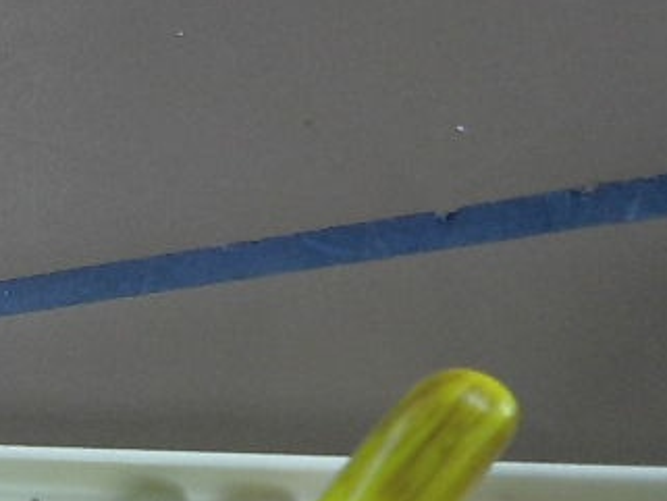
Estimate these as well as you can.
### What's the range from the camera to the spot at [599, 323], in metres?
0.217 metres

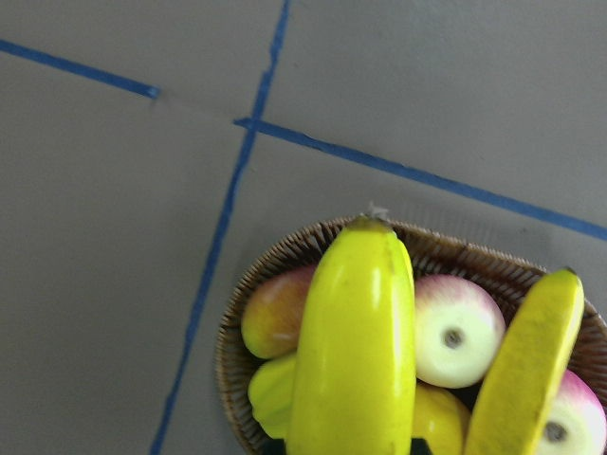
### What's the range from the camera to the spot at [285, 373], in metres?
0.322 metres

